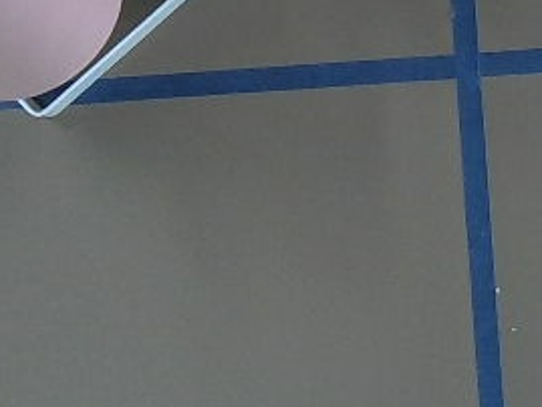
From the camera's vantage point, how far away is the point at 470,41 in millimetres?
364

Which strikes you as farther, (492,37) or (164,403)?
(164,403)

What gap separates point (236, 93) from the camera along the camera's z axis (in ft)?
1.235

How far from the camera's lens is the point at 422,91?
0.368 meters

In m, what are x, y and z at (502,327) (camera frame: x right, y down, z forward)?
(0.092, 0.049, 0.372)

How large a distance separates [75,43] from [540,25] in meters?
0.180

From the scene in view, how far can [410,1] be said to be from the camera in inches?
14.40

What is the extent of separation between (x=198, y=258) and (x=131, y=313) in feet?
0.112

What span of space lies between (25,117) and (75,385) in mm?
109

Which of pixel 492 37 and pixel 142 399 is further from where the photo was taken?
pixel 142 399

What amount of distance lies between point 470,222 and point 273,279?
0.082m

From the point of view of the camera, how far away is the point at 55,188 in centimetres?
38.7

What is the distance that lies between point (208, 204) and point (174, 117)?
0.037 meters

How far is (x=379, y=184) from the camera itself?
37.3cm

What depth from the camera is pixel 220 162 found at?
0.379 metres

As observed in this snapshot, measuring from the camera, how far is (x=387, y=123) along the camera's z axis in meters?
0.371

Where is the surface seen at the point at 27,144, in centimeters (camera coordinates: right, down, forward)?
(-9.7, -2.4, 38.7)

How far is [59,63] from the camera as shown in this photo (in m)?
0.300

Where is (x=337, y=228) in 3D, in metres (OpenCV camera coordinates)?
(0.027, 0.010, 0.376)

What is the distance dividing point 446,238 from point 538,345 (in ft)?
0.184
